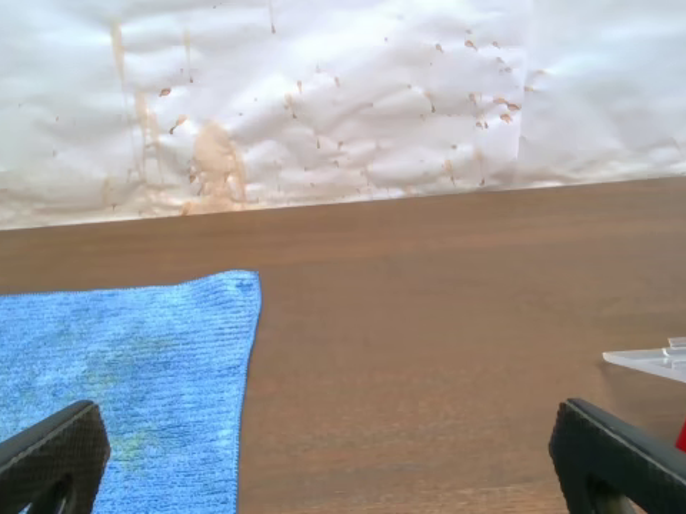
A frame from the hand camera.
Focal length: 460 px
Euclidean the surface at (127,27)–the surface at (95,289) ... 30.0 cm
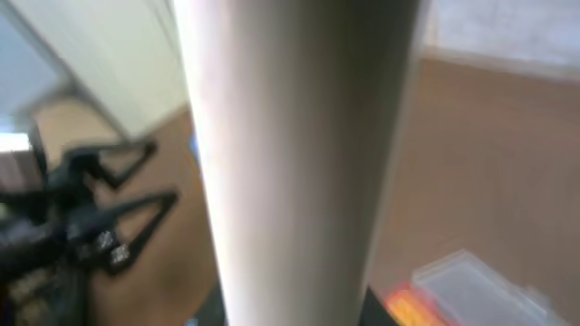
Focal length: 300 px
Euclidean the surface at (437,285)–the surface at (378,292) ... 5.7 cm
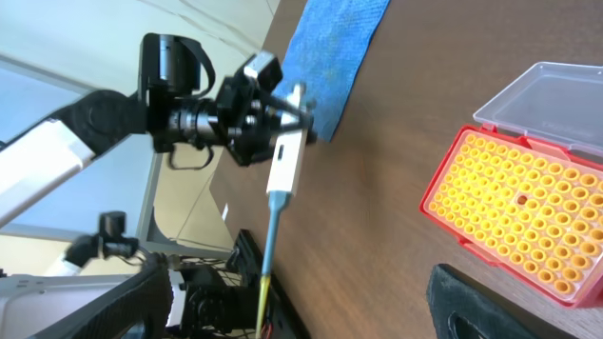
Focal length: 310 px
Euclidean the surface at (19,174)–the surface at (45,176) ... 2.1 cm
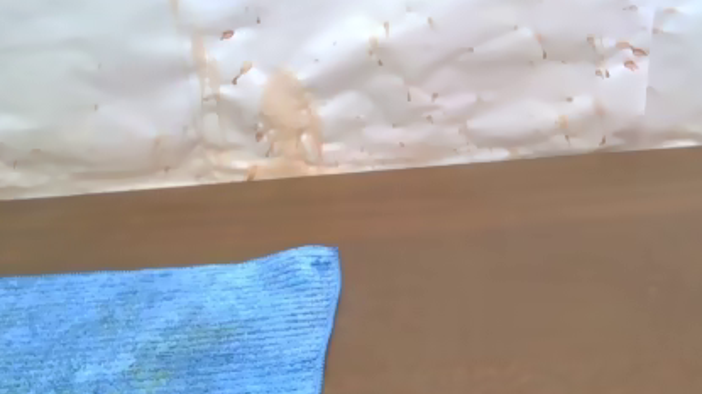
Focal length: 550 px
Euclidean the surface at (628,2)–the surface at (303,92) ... 34.5 cm
